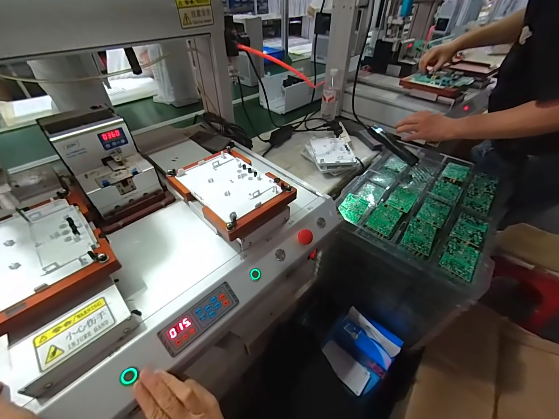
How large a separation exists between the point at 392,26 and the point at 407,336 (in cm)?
99.4

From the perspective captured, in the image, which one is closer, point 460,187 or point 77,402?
point 77,402

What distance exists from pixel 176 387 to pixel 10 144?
157.1 centimetres

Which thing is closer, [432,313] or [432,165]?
[432,313]

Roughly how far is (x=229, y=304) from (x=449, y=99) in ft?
3.209

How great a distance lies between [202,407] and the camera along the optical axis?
338 millimetres

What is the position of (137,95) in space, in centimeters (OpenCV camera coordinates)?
(-85.0, -67.9, 147.2)

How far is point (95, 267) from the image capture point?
0.342m

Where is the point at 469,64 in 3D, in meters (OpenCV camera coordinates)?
(0.808, -0.614, 1.047)

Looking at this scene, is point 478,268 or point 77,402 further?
point 478,268

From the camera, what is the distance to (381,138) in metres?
0.832

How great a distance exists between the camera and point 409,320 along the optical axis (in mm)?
638

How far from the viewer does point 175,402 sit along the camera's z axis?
0.319m

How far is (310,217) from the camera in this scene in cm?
51.5

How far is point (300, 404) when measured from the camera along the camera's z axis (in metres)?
0.565

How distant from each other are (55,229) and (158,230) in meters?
0.147

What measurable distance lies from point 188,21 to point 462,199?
30.95 inches

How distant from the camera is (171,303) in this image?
0.375 m

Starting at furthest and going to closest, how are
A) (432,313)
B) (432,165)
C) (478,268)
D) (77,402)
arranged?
(432,165)
(432,313)
(478,268)
(77,402)

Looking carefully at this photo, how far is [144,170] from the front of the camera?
48.0 centimetres

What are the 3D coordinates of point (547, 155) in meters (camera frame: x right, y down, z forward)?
(0.875, -0.177, 0.805)

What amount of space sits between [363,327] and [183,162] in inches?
24.87

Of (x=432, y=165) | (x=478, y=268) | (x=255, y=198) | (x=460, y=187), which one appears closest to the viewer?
(x=255, y=198)
